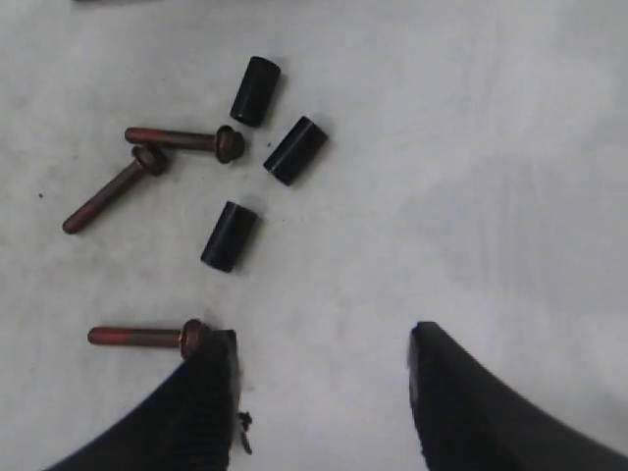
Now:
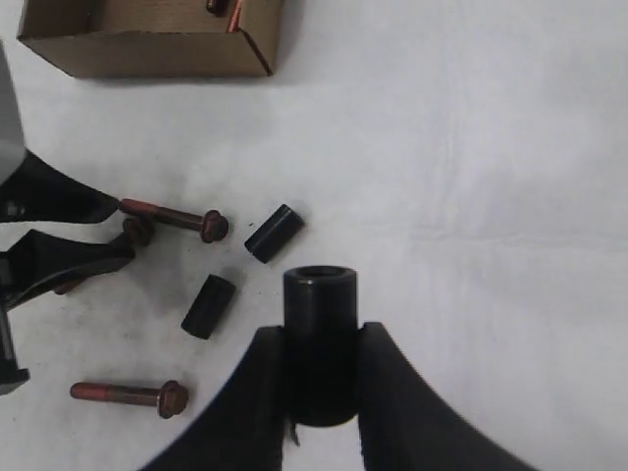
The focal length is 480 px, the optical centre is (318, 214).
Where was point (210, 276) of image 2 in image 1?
[228, 203]
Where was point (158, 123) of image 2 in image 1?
[161, 39]
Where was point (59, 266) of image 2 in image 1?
moved
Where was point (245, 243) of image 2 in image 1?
[265, 164]
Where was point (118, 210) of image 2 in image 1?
[124, 140]
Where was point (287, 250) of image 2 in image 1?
[312, 170]
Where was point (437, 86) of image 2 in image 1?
out of view
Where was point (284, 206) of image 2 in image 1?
[304, 119]
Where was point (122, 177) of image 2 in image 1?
[126, 103]
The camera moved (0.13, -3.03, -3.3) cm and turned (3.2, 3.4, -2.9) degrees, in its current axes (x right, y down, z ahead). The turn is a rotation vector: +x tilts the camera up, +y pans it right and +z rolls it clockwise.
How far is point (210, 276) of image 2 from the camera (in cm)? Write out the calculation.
Match in image 1: (228, 203)
Lens distortion: small
Without the rotation = (228, 203) rotated by (-3.2, -3.4, 2.9) degrees = (198, 225)
Parallax in y = 225 - 276 = -51 px
Pixels from centre = 225 - 214 = 11 px
Depth = (focal length * move down - pixels from centre * move ahead) / parallax = (480 * (-3.03) - 11 * (-3.3)) / (-51) = (-1454.4 - (-36.3)) / (-51) = -1418.1 / (-51) = 27.8 cm
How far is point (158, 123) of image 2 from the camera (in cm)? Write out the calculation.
Match in image 1: (161, 39)
Lens distortion: small
Without the rotation = (161, 39) rotated by (-3.2, -3.4, 2.9) degrees = (141, 57)
Parallax in y = 57 - 123 = -66 px
Pixels from centre = 57 - 214 = -157 px
Depth = (focal length * move down - pixels from centre * move ahead) / parallax = (480 * (-3.03) - (-157) * (-3.3)) / (-66) = (-1454.4 - 518.1) / (-66) = -1972.5 / (-66) = 29.9 cm
